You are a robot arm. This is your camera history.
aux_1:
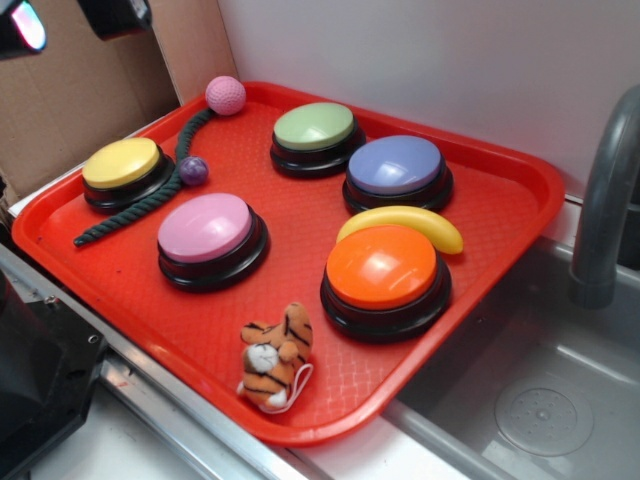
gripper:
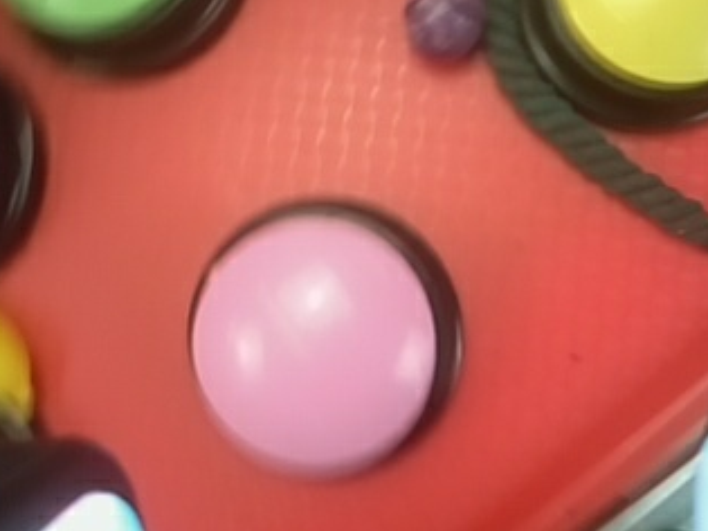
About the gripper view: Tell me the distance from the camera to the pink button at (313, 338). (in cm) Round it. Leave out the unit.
22
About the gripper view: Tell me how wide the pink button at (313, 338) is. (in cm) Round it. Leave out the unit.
7
